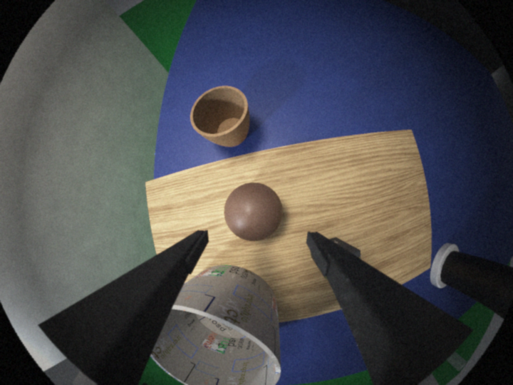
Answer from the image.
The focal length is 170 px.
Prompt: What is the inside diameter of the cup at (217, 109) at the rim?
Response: 6 cm

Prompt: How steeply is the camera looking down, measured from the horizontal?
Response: 82 degrees

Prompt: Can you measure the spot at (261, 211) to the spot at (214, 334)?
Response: 23 cm

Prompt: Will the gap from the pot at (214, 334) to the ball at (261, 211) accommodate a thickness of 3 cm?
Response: yes

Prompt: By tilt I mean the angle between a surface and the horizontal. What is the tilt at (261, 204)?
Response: 25 degrees

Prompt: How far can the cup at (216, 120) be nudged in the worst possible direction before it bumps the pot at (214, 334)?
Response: 15 cm

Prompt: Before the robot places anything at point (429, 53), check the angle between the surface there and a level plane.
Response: 0 degrees

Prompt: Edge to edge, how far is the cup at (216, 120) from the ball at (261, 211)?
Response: 5 cm

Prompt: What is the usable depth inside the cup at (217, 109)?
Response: 6 cm

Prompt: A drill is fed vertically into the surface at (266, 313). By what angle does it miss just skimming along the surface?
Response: 2 degrees

